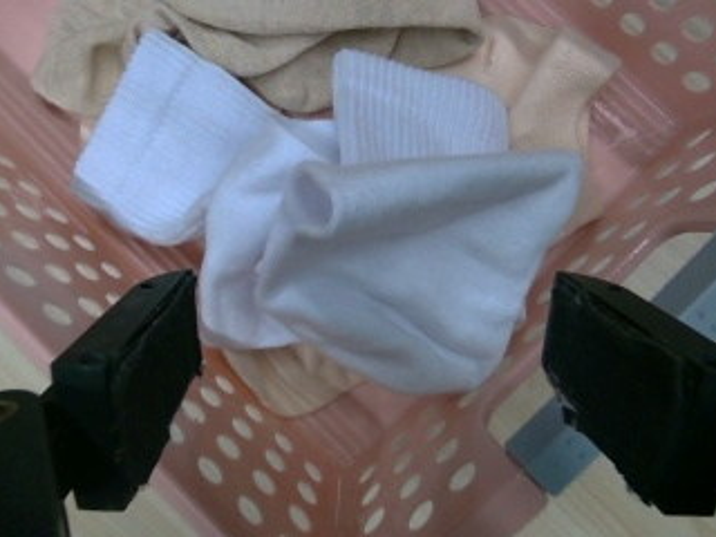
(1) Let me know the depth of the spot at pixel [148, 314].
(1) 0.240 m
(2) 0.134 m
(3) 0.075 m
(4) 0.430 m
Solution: 3
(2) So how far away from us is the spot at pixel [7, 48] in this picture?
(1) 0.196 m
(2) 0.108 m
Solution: 1
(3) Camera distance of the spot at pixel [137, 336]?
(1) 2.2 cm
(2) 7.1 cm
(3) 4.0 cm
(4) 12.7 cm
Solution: 2
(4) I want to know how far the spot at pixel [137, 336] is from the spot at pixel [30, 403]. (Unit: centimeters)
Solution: 1.6 cm
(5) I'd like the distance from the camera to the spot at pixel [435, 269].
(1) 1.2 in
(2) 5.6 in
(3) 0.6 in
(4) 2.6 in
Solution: 2
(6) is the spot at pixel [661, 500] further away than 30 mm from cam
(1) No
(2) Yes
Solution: 2
